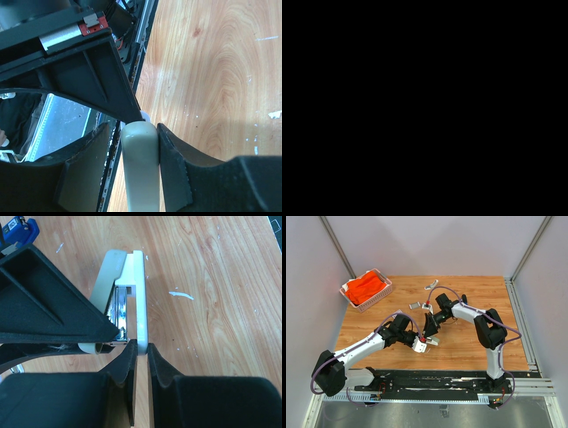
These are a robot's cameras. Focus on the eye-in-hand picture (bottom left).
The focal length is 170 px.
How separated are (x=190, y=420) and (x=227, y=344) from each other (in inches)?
7.85

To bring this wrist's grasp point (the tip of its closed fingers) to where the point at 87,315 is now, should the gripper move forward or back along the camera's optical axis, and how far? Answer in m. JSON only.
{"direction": "back", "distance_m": 0.034}

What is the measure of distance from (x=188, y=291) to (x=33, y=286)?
0.169 meters

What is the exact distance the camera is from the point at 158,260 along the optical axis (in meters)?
0.232

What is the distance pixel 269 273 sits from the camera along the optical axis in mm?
177

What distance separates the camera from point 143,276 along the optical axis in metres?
0.157

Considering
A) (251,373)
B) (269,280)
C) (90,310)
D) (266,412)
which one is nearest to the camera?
(266,412)

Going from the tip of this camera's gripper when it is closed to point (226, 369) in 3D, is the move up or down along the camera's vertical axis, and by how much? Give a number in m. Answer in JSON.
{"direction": "down", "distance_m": 0.037}

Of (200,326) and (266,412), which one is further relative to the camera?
(200,326)

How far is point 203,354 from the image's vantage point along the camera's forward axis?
222mm

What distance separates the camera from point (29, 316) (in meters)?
0.109

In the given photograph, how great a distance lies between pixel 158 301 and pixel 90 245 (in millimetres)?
154

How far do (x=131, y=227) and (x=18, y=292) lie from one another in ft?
0.619

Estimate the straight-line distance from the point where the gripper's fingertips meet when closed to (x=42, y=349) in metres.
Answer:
0.088

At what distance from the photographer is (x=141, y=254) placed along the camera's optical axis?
0.549ft

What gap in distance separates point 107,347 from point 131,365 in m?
0.070

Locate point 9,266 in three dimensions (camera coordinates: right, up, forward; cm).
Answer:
(-8.3, 3.6, 10.5)

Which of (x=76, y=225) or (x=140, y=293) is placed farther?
(x=76, y=225)

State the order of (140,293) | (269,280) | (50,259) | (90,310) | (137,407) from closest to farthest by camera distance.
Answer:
(90,310)
(140,293)
(269,280)
(137,407)
(50,259)

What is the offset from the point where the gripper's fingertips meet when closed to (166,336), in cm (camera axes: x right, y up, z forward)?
(3.3, 0.0, 9.3)

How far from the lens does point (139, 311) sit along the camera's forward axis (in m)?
0.143

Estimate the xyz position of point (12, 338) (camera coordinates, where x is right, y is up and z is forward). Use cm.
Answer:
(-7.7, -0.9, 10.0)

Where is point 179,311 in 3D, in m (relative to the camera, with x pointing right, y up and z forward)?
(0.048, 0.016, 0.229)

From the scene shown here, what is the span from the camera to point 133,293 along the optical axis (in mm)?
160

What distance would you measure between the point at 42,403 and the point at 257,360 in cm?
22.2

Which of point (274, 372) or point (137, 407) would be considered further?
point (137, 407)

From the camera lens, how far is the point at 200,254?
0.677 ft
